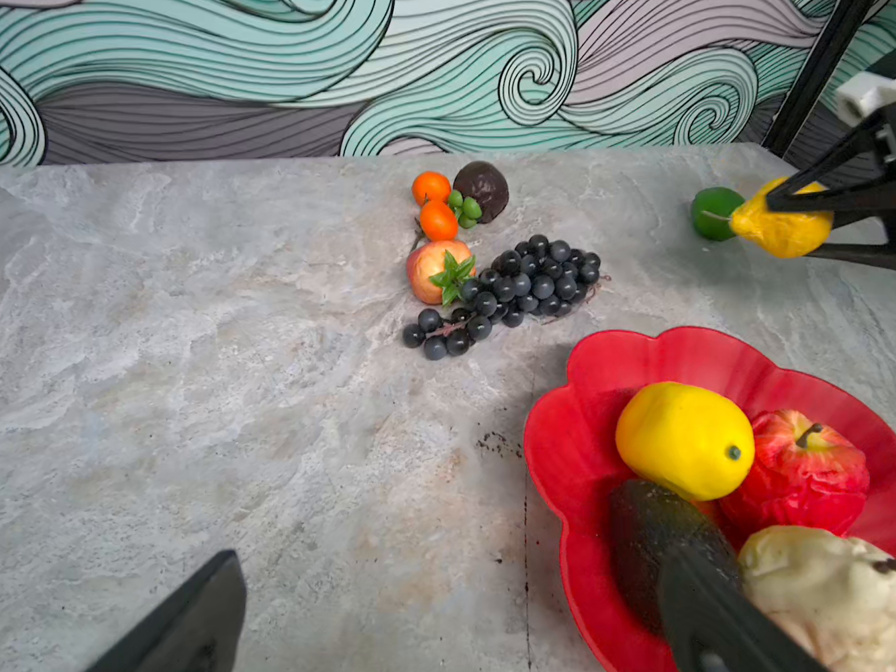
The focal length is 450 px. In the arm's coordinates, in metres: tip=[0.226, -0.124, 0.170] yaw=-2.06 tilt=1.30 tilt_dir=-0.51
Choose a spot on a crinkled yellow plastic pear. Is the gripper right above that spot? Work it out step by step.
Crinkled yellow plastic pear: pixel (786, 233)
Spot straight below the gripper: below the picture
Error right in the picture ≈ 0.253 m
Error up in the picture ≈ 0.240 m
Picture right, in the arm's axes = (cos(yaw), sin(yaw)) = (cos(-2.06), sin(-2.06)) = (-0.470, -0.883)
Picture up, in the arm's axes = (-sin(yaw), cos(yaw)) = (0.883, -0.470)
Move = error right · picture right + error up · picture up = 0.253 · (-0.470, -0.883) + 0.240 · (0.883, -0.470) = (0.093, -0.336) m
New position = tip + move = (0.226, -0.124) + (0.093, -0.336) = (0.319, -0.460) m
Distance to move = √(0.093² + (-0.336)²) = 0.349 m
Lined up (within 0.02 m)? 0.349 ≥ 0.02, so no
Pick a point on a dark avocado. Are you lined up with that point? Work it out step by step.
Dark avocado: pixel (656, 521)
Spot straight below the gripper: below the picture
Error right in the picture ≈ 0.120 m
Error up in the picture ≈ 0.067 m
Picture right, in the arm's axes = (cos(yaw), sin(yaw)) = (cos(-2.06), sin(-2.06)) = (-0.470, -0.883)
Picture up, in the arm's axes = (-sin(yaw), cos(yaw)) = (0.883, -0.470)
Move = error right · picture right + error up · picture up = 0.120 · (-0.470, -0.883) + 0.067 · (0.883, -0.470) = (0.003, -0.137) m
New position = tip + move = (0.226, -0.124) + (0.003, -0.137) = (0.229, -0.261) m
Distance to move = √(0.003² + (-0.137)²) = 0.137 m
Lined up (within 0.02 m)? 0.137 ≥ 0.02, so no
